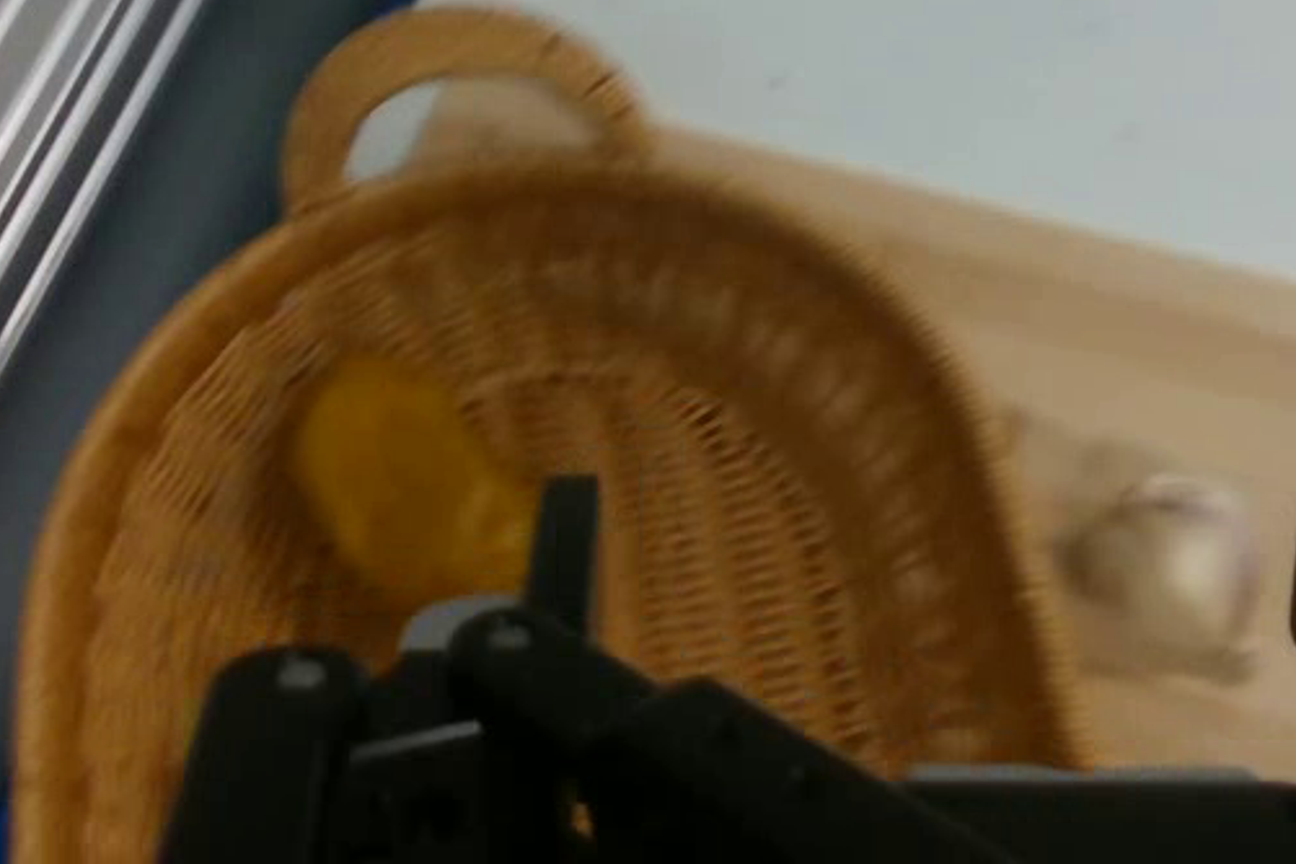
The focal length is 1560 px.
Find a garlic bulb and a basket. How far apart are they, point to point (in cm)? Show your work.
Garlic bulb: pixel (1160, 565), depth: about 44.0 cm
Basket: pixel (759, 371), depth: about 46.2 cm
Difference across the image: about 12.2 cm
Depth difference = 46.2 - 44.0 = 2.2 cm
Distance = sqrt(difference across the image^2 + depth difference^2) = sqrt(12.2^2 + 2.2^2) = 12.4 cm
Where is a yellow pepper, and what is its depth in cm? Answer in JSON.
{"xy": [397, 479], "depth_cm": 42.3}
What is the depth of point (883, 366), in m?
0.44
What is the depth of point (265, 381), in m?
0.44
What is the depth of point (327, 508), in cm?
42.6
